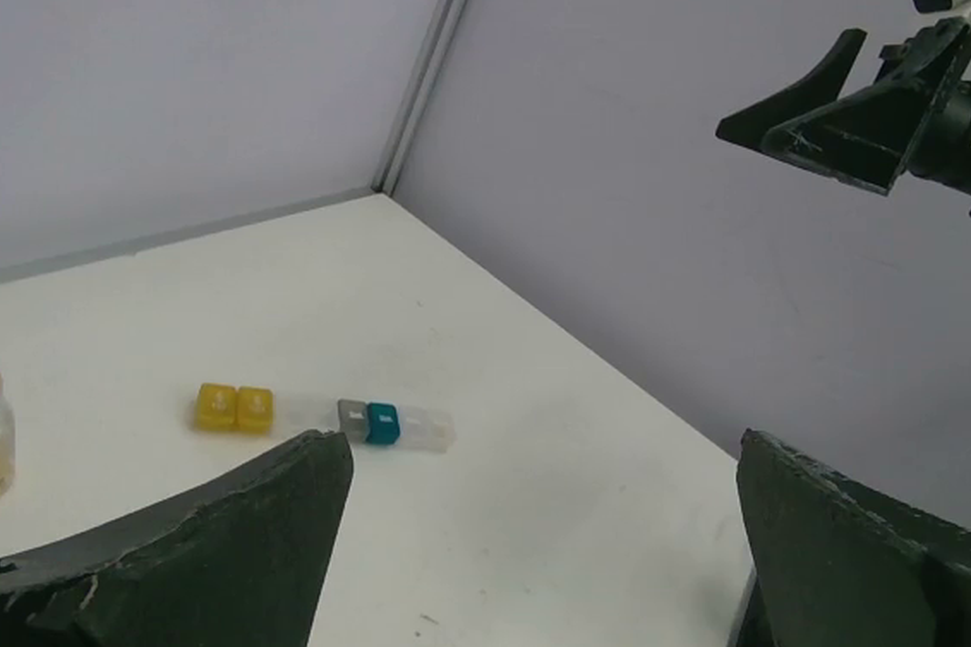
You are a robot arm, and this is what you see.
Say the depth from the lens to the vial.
Relative to the camera, the vial sits at a depth of 41.7 centimeters.
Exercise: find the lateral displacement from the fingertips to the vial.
Measured left/right from the fingertips, the vial sits 33.9 centimeters left.
